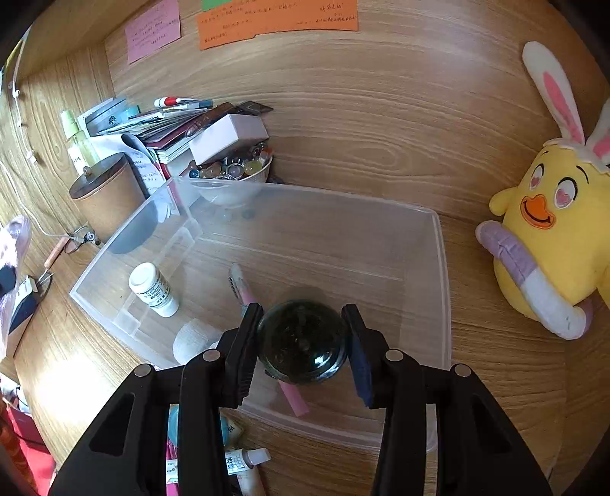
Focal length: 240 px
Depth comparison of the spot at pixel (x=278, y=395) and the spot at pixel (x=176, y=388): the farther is the spot at pixel (x=278, y=395).
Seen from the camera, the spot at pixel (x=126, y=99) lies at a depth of 288mm.
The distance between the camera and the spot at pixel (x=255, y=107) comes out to 233mm.
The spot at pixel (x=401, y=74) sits 173mm from the camera.
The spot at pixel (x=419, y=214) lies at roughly 161mm from the camera.
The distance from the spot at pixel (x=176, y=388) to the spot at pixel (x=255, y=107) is 276mm.
